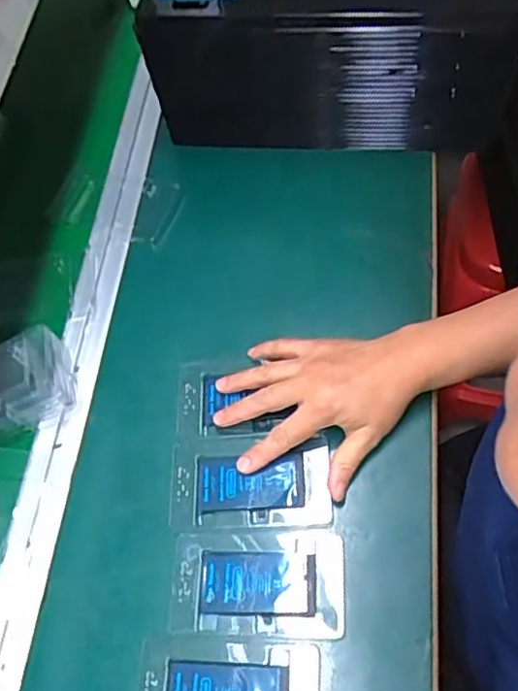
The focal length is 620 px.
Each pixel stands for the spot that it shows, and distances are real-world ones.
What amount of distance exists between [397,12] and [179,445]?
402 mm

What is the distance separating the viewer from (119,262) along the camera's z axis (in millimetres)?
629

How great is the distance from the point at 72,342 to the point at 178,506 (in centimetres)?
19.8

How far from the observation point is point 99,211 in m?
0.668

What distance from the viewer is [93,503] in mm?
513

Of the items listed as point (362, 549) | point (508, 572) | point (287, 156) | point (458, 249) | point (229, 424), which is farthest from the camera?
point (458, 249)

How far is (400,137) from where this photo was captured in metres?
0.627

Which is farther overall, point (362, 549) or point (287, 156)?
point (287, 156)

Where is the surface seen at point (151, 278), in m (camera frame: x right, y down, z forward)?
(-0.103, -0.064, 0.606)

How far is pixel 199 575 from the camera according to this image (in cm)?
46.4

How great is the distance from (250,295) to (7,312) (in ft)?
0.777

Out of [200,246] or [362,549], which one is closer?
[362,549]

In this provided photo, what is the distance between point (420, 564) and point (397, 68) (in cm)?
42.7

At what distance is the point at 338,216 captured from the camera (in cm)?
63.6

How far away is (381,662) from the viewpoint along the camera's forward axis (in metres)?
0.422

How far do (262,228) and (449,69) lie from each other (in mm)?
223

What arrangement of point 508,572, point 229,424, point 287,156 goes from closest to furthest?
point 508,572, point 229,424, point 287,156

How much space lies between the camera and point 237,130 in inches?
25.67

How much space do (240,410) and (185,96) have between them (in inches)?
12.43

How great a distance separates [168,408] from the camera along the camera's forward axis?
21.20 inches

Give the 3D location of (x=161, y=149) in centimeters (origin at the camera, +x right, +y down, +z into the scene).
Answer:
(-10.4, -20.9, 67.8)

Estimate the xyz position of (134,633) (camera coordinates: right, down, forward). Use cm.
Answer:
(-9.2, 21.4, 45.5)

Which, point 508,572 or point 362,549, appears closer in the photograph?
point 508,572
